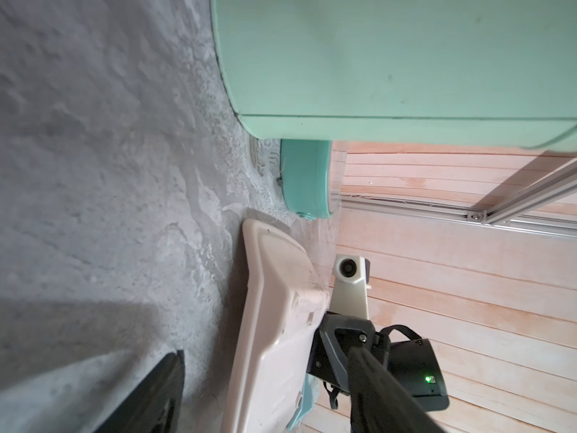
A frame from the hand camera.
1. 30 cm — is the spot at pixel (x=406, y=170) closer than that to the camera? (Y/N)
N
2. Does the spot at pixel (x=210, y=69) sit beyond the 7.8 cm mark from the camera? (Y/N)
Y
3. What distance is there between the spot at pixel (x=447, y=386) and the spot at pixel (x=413, y=296)?
22.0 cm
